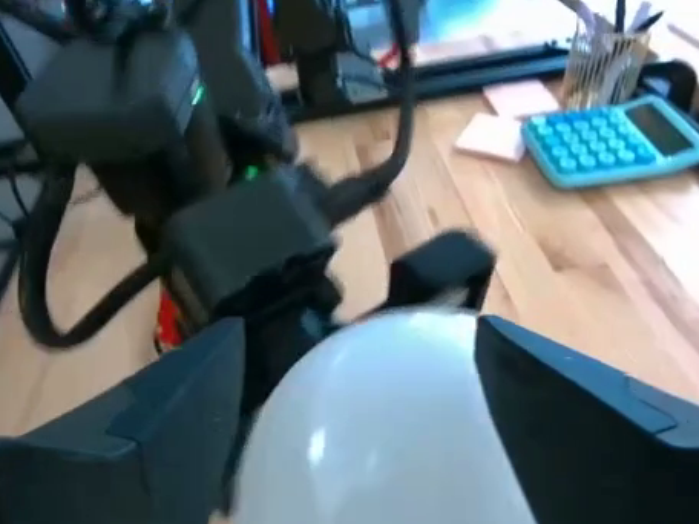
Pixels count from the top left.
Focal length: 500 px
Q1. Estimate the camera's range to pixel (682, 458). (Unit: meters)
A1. about 0.056 meters

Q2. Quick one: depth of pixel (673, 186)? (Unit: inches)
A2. about 19.6 inches

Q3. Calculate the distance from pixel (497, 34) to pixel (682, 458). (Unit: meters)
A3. about 0.832 meters

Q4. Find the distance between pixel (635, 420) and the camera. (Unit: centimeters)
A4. about 6.4 centimeters

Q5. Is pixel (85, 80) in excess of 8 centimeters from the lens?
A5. yes

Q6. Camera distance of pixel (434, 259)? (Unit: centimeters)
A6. about 20.0 centimeters

